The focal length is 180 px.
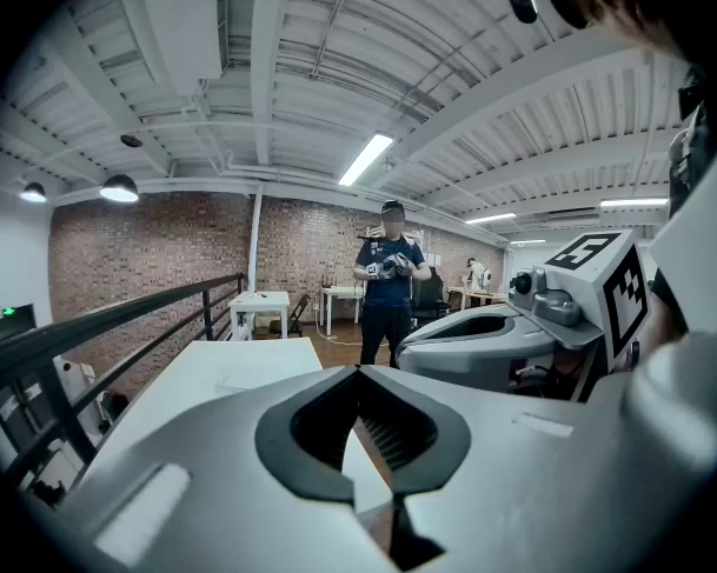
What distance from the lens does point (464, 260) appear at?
15.921ft

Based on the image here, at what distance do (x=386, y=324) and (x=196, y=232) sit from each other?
3281mm

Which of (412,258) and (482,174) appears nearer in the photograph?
(412,258)

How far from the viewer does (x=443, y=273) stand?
4.509m

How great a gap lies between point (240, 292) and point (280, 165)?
2314 millimetres

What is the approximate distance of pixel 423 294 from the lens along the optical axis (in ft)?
9.649

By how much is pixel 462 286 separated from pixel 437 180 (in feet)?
10.569

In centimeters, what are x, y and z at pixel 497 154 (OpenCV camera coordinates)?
(205.7, -192.5, 184.6)

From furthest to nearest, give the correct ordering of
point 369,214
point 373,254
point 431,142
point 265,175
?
point 369,214
point 265,175
point 431,142
point 373,254

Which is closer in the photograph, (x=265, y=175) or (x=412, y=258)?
(x=412, y=258)

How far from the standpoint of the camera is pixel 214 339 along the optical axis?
1441 mm

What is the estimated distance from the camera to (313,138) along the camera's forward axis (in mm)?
2002

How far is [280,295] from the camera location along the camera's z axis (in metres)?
2.079

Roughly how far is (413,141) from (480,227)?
3885 millimetres

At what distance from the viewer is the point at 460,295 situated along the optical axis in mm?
4553

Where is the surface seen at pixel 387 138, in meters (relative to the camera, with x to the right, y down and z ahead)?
(0.275, -1.365, 1.336)

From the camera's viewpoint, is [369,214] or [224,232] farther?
[369,214]

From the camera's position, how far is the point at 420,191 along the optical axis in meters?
3.534

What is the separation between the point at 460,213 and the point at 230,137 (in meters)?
5.546

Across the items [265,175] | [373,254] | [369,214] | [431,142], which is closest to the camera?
[373,254]

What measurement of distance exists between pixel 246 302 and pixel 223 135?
7.742 feet

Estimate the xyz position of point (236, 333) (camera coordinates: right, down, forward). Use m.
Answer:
(-1.201, 0.472, 1.527)

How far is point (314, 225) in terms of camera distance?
3124 mm
